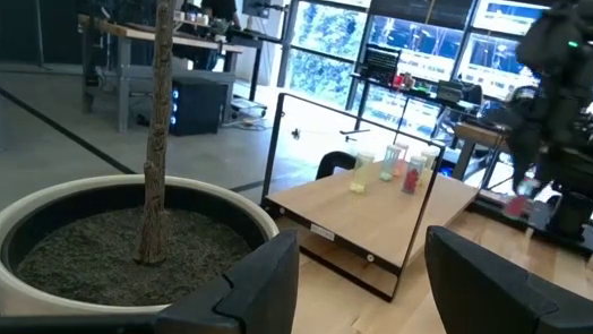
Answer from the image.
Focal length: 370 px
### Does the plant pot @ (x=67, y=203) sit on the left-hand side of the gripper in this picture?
yes

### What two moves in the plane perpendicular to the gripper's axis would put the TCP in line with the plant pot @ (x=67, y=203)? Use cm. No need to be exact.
left by 15 centimeters, down by 2 centimeters

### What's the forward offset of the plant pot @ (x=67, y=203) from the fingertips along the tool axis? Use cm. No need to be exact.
approx. 8 centimeters

